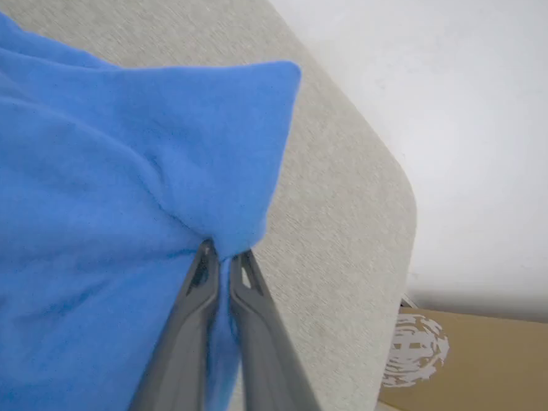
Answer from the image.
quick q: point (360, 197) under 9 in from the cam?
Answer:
nope
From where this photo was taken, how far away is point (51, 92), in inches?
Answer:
About 4.9 in.
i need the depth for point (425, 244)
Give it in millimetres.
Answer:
It's about 680 mm away.
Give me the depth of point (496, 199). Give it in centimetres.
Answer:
The depth is 52.0 cm.
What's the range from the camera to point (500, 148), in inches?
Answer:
Around 17.8 in.
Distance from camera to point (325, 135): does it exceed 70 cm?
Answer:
nope
